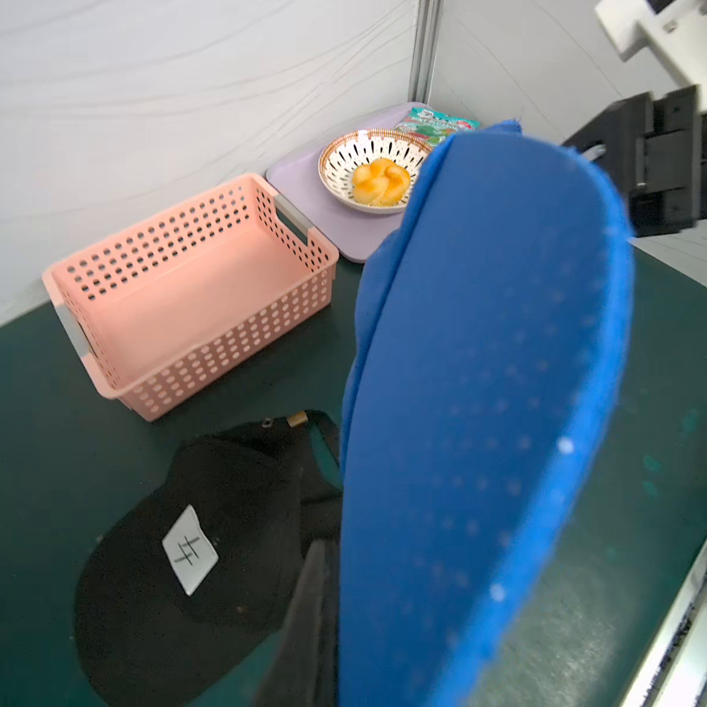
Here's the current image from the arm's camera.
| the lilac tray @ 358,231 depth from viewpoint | 60 cm |
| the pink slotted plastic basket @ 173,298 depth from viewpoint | 53 cm |
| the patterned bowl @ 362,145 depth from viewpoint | 68 cm |
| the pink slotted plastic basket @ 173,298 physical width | 29 cm |
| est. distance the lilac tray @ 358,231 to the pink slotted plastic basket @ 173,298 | 28 cm |
